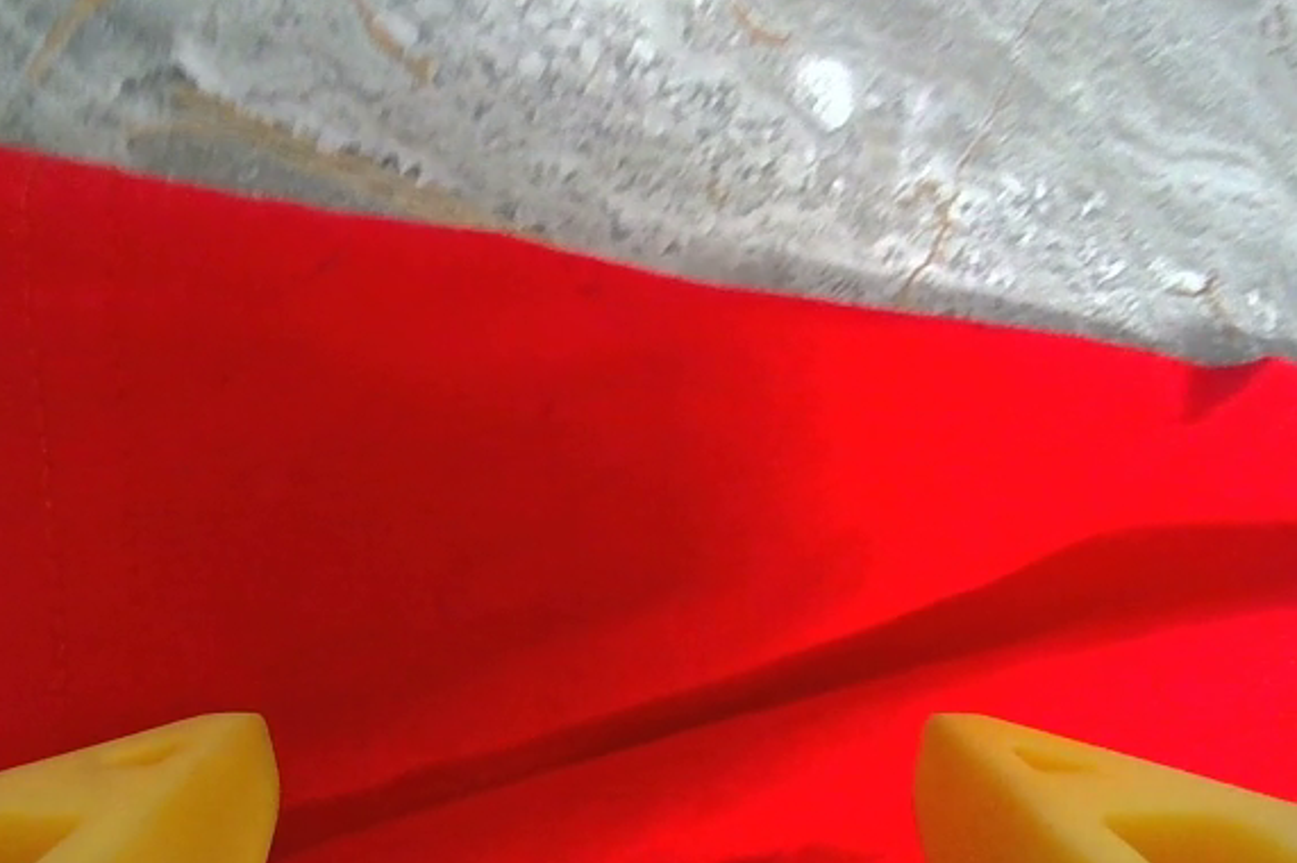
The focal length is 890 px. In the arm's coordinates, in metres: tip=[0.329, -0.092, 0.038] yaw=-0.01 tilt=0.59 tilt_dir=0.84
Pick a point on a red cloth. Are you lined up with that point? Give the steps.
Red cloth: at (593, 571)
Spot straight below the gripper: (530, 709)
Offset right in the image ≈ 0.008 m
Offset up in the image ≈ 0.016 m
Image right, in the arm's axes = (cos(yaw), sin(yaw)) = (cos(-0.01), sin(-0.01)) = (1.000, -0.010)
Image up, in the arm's axes = (-sin(yaw), cos(yaw)) = (0.010, 1.000)
Move = offset right × image right + offset up × image up = 0.008 × (1.000, -0.010) + 0.016 × (0.010, 1.000) = (0.008, 0.016) m
New position = tip + move = (0.329, -0.092) + (0.008, 0.016) = (0.337, -0.076) m
Distance to move = √(0.008² + 0.016²) = 0.018 m
Lined up (within 0.02 m)? 0.018 < 0.02, so yes
